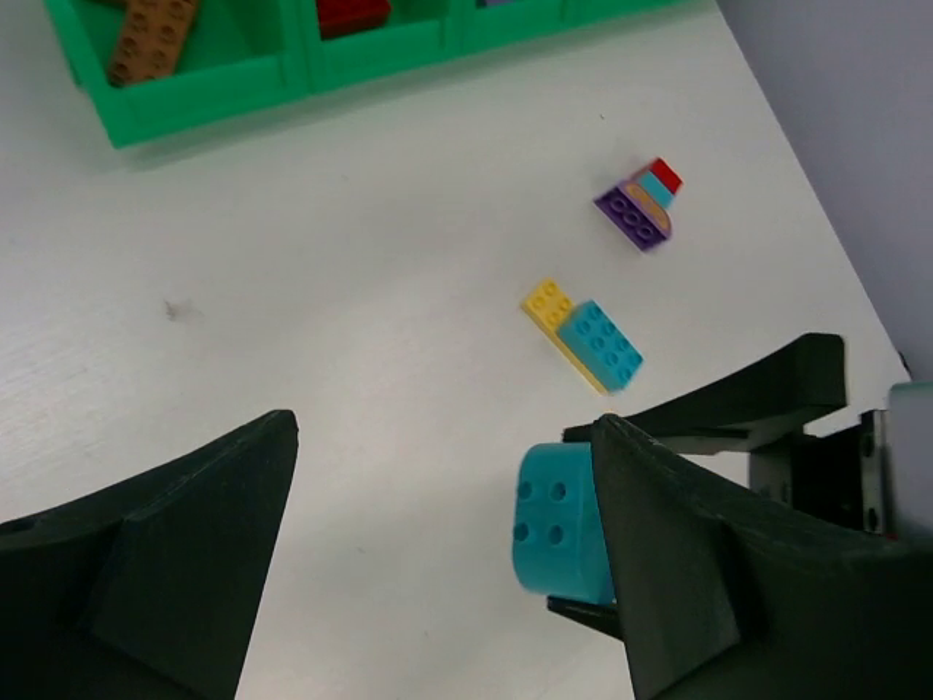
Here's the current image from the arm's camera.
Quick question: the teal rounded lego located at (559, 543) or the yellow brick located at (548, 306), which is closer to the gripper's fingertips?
teal rounded lego
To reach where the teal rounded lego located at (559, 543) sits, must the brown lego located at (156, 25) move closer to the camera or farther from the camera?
closer
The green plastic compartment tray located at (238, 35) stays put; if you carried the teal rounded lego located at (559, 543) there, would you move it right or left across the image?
left
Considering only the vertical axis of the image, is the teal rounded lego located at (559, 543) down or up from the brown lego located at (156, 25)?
down
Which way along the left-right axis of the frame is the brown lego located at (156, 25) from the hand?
left
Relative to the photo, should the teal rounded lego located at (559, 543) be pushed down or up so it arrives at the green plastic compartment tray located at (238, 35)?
up
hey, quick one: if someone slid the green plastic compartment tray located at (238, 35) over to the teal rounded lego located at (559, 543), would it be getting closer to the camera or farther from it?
closer
